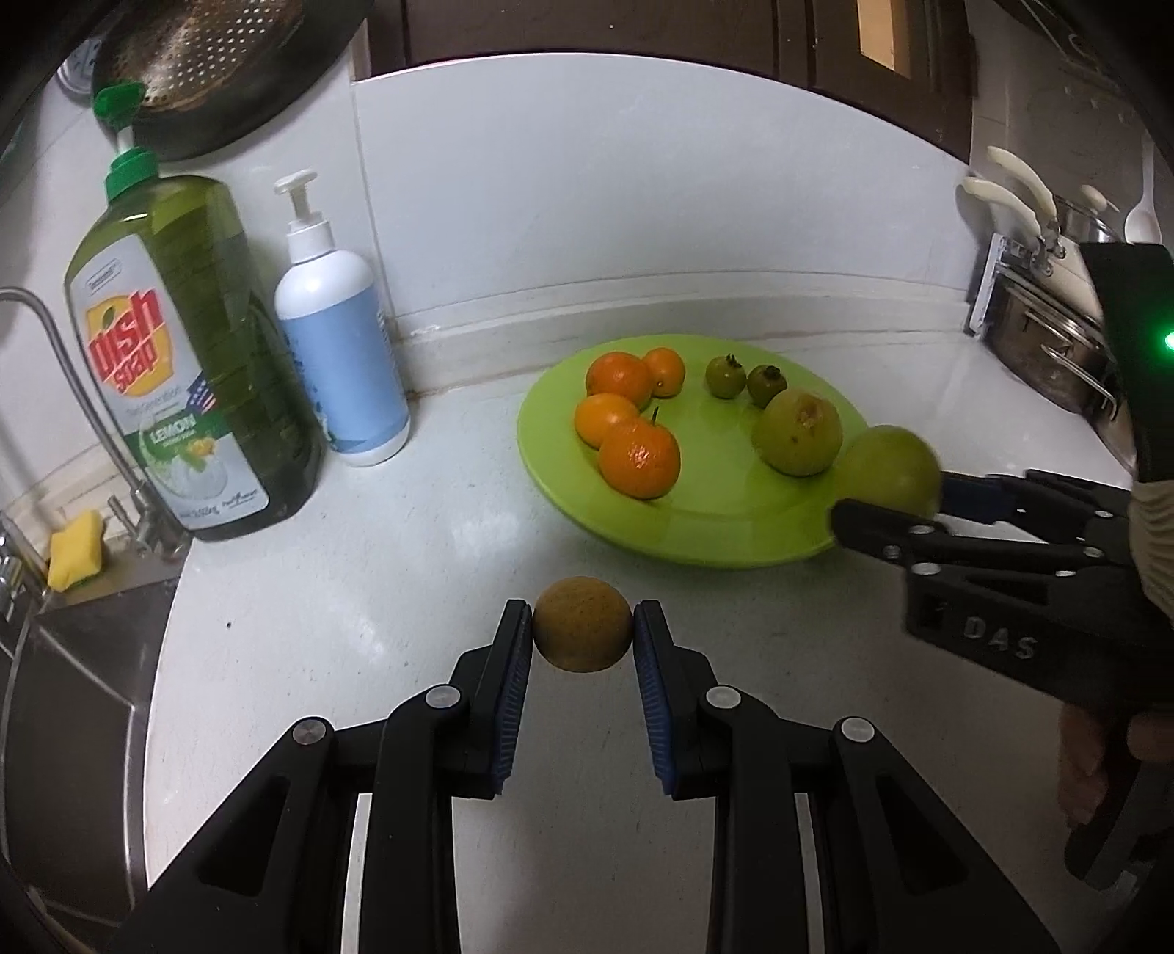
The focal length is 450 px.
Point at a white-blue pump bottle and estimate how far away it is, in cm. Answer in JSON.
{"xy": [337, 346], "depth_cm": 20.6}
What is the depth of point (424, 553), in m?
0.217
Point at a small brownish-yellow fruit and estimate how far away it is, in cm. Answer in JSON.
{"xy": [582, 633], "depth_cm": 11.0}
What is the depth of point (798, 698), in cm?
15.3
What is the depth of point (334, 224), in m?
0.230
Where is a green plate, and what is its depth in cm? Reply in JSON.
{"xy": [705, 529], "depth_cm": 20.5}
